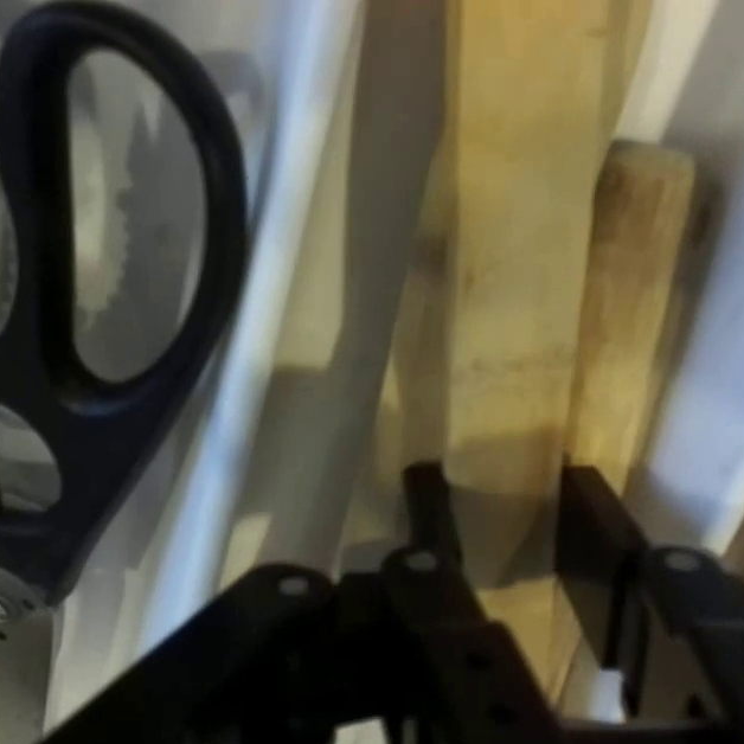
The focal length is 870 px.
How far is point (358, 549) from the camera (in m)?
0.18
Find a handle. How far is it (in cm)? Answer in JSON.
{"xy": [100, 418], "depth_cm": 14.7}
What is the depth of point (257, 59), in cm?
14.3
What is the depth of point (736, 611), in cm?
11.2
